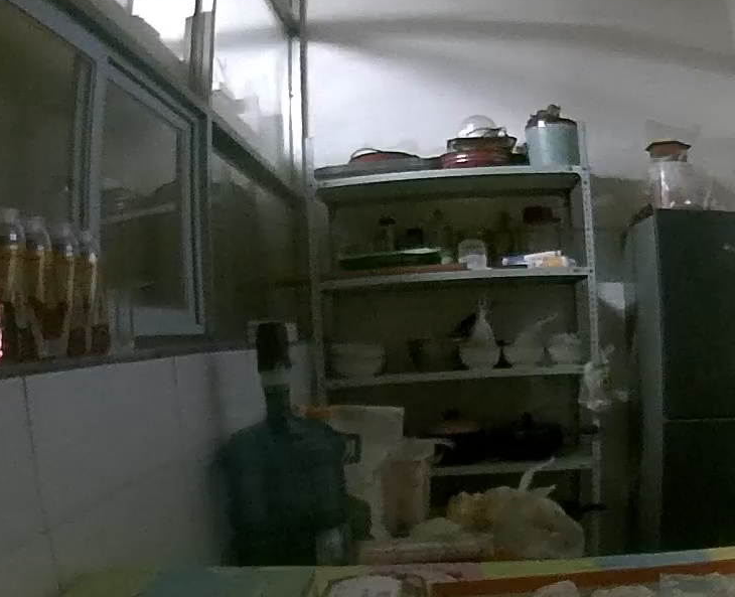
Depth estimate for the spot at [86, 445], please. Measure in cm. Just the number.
77.4
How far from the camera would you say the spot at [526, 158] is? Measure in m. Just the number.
2.305
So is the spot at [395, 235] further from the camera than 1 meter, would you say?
Yes.
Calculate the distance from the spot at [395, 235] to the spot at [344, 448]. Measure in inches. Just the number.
55.1
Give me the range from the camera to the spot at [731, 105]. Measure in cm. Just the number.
246.9
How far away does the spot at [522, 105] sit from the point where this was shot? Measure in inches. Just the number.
101.5
